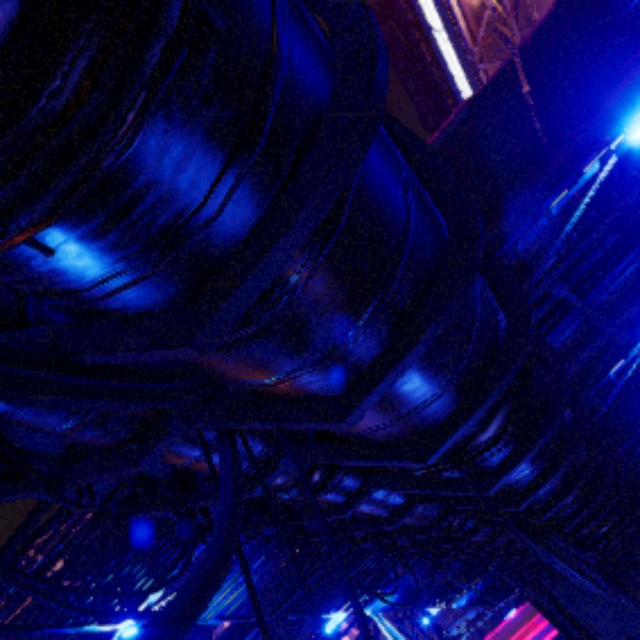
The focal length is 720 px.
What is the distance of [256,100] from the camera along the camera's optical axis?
8.85 ft

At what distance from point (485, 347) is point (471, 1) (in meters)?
47.4

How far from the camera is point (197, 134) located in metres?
2.52

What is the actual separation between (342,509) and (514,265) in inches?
597

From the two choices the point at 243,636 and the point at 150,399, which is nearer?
the point at 150,399

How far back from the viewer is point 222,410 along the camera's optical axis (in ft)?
14.8

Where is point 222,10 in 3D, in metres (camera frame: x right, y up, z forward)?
(-0.33, 0.95, 2.48)

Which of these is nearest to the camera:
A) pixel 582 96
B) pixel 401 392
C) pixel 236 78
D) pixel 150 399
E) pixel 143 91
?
pixel 143 91

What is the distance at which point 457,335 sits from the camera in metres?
4.91

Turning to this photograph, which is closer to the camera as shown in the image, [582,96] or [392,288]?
[392,288]

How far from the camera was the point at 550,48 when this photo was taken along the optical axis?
63.1 ft

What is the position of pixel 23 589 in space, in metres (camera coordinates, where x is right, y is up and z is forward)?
(-1.60, -1.44, 3.57)

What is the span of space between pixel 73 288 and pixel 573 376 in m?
19.2

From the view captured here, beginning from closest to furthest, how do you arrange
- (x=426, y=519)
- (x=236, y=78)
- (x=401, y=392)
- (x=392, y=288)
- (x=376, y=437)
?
1. (x=236, y=78)
2. (x=392, y=288)
3. (x=401, y=392)
4. (x=376, y=437)
5. (x=426, y=519)

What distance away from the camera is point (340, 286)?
11.7ft

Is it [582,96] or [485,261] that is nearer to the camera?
[485,261]

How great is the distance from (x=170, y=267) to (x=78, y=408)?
2.11 ft

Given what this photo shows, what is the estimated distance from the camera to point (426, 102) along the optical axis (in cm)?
6234

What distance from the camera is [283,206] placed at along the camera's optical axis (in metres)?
2.86

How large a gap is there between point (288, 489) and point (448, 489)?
1.67m

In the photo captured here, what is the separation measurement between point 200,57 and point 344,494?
19.3ft

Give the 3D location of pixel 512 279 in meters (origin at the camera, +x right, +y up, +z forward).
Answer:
(1.38, 0.24, 5.61)

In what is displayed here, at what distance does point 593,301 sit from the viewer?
20.3 metres
